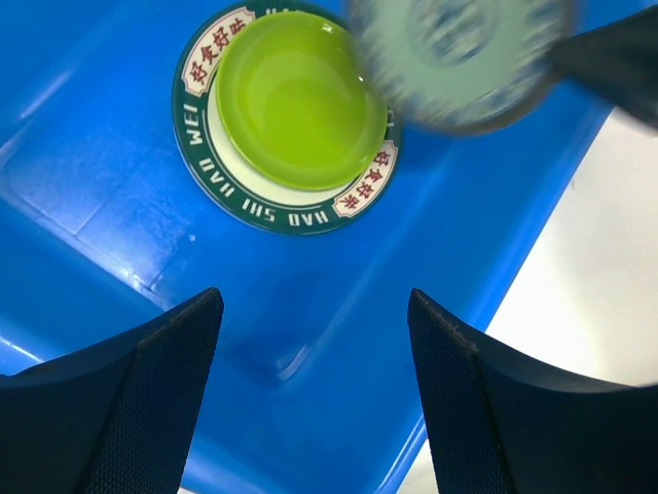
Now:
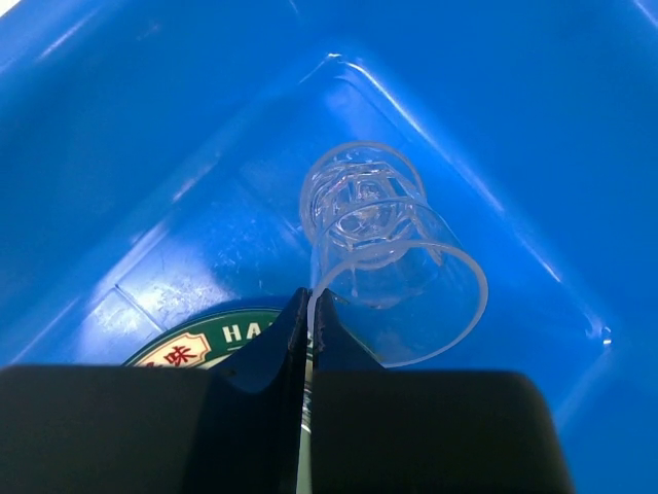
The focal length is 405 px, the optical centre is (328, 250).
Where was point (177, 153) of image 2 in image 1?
out of view
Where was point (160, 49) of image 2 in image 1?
out of view
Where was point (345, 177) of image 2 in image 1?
out of view
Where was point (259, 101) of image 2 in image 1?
out of view
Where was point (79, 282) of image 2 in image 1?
out of view
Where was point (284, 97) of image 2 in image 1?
out of view
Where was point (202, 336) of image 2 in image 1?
[253, 12]
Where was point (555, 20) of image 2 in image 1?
out of view
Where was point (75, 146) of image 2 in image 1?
out of view
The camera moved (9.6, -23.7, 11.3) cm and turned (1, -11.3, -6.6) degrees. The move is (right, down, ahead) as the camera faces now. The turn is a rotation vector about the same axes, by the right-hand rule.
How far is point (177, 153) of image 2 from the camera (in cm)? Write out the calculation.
Same point in image 1: out of view, so can't triangulate
Estimated depth: about 22.4 cm
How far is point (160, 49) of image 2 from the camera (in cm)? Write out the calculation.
Same point in image 1: out of view, so can't triangulate
Estimated depth: about 14.5 cm
